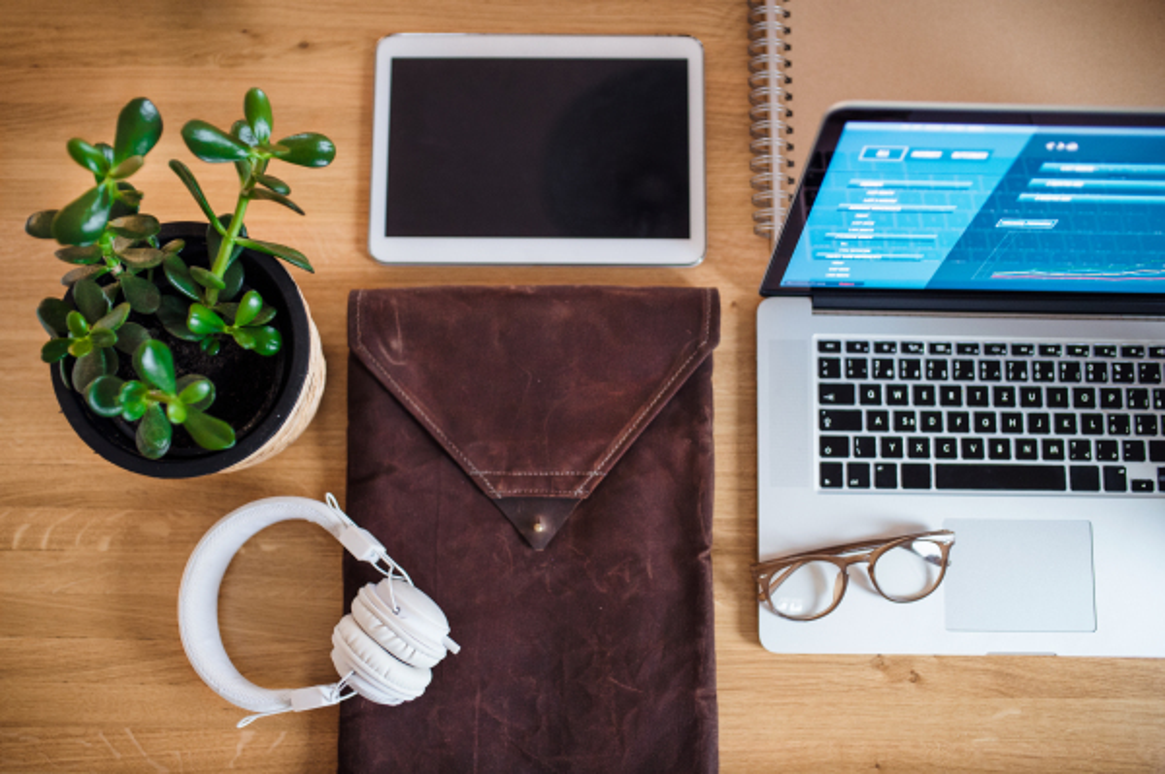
- which nearer the white headphones @ <358, 639> or the tablet @ <536, 152>: The white headphones
- the black keyboard key @ <1000, 478> distance to camera: 24 inches
- spatial distance the headphone ear cup @ <375, 666> to the eyeglasses @ <832, 573>: 12 inches
- spatial distance the black ceramic pot @ <243, 369> to the white headphones @ <358, 639>: 7 inches
- the black ceramic pot @ <243, 369> distance to camera: 21 inches
- the tablet @ <536, 152> to the black keyboard key @ <1000, 478> dist: 17 inches
